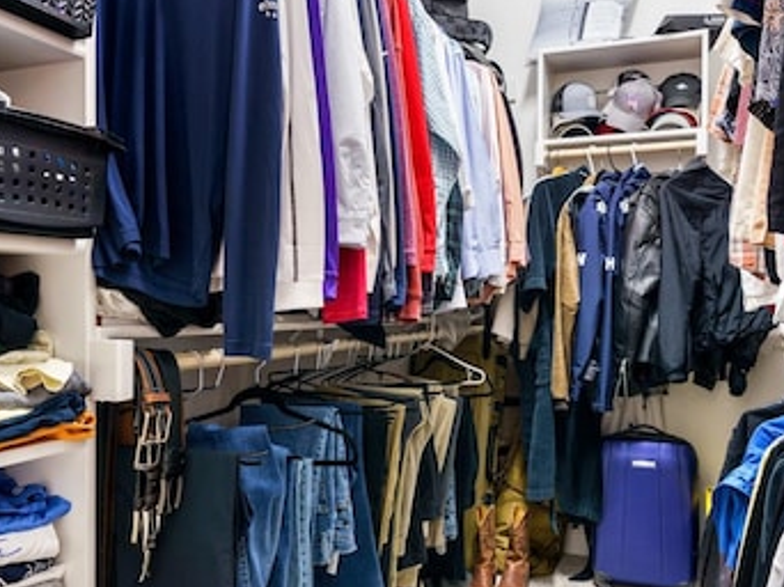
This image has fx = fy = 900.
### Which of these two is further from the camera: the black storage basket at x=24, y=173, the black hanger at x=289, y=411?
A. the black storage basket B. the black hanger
B

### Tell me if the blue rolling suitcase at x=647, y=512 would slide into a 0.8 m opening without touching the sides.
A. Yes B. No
A

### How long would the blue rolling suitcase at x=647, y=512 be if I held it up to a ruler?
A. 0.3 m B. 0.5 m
B

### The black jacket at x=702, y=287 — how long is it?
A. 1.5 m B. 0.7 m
B

